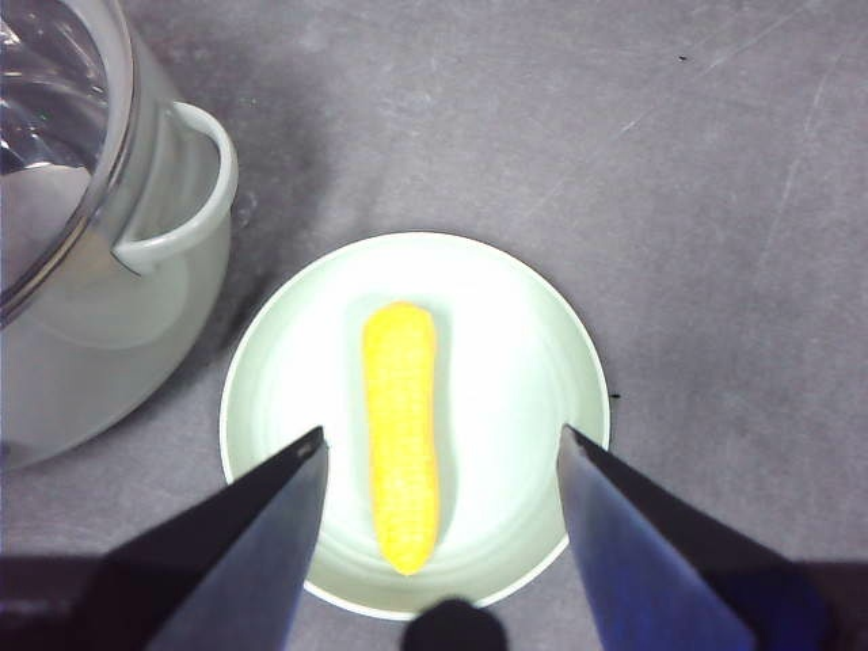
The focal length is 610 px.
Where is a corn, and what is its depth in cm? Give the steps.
Position in the image: (403, 434)
Opposite edges: (398, 301), (403, 574)
Apparent size = √((403 − 398)² + (574 − 301)²) = 273 px
Real size ≈ 13.5 cm
Depth = focal length × real size ÷ apparent size = 610 × 13.5 ÷ 273 = 30.2 cm
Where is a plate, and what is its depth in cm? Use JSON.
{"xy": [543, 341], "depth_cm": 34.5}
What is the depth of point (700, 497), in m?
0.329
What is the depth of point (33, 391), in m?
0.247
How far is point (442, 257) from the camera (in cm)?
35.2
